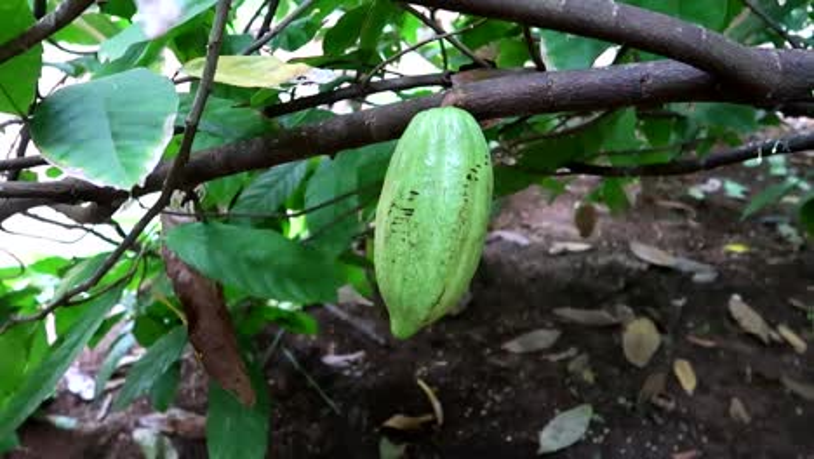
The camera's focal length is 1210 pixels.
What's the length of the vector from the green leaf at pixel (256, 261) to the sunlit leaf at pixel (249, 70)? [inches] Answer: 9.2
Can you tell if the green leaf at pixel (256, 261) is more than 90 in away from the camera? Return a boolean. Answer: False
Kindly provide the distance between the green cocoa pod at pixel (432, 218) and pixel (454, 152). [inches] Answer: 2.0
Now find how far pixel (675, 131) is from pixel (632, 362). [inches] Answer: 12.9
what depth is the sunlit leaf at pixel (249, 70) at
[inches] Answer: 37.7
What's the range from the camera to the green cocoa pod at pixel (432, 218)? [inches] Answer: 32.7
Which is the far one, pixel (632, 362) or pixel (454, 152)? Answer: pixel (632, 362)
i need the depth for pixel (675, 131)
[inches] Answer: 66.4
